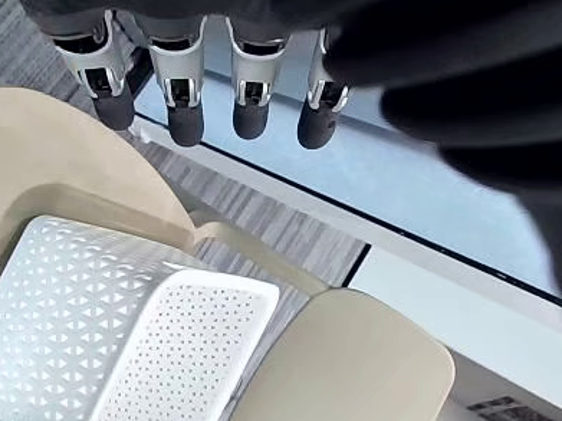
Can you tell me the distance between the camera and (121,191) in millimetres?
344

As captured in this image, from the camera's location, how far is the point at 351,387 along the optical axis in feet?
1.597

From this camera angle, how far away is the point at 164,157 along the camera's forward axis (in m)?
1.001

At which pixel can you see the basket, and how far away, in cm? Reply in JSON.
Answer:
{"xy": [107, 372], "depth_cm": 24.6}

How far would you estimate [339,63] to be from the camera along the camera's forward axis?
74 millimetres

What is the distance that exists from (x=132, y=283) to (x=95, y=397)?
0.216 feet

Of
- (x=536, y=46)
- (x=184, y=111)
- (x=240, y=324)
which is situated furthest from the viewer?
(x=240, y=324)

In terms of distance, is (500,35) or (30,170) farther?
(30,170)

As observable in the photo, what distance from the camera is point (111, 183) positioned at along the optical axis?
12.99 inches

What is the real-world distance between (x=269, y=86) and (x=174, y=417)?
43.5cm

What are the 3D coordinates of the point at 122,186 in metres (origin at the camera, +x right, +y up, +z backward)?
(-0.127, 0.020, -0.342)

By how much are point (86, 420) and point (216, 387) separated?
0.239 meters

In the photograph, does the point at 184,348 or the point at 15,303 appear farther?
the point at 184,348

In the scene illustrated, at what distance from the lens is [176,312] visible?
1.591 ft

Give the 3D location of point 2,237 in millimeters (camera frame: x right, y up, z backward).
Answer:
(-180, -17, -276)

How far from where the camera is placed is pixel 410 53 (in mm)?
66

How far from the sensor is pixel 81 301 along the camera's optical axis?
0.851 feet

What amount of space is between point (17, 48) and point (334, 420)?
0.707 metres
